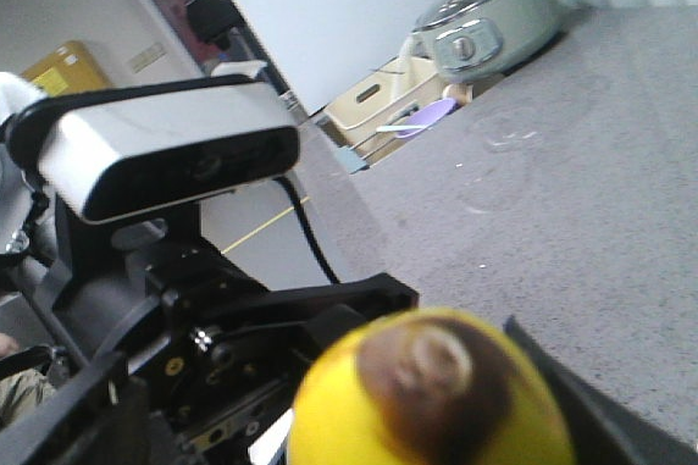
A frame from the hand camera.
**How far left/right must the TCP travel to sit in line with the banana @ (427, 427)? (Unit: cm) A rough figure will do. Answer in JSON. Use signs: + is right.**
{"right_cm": 1}

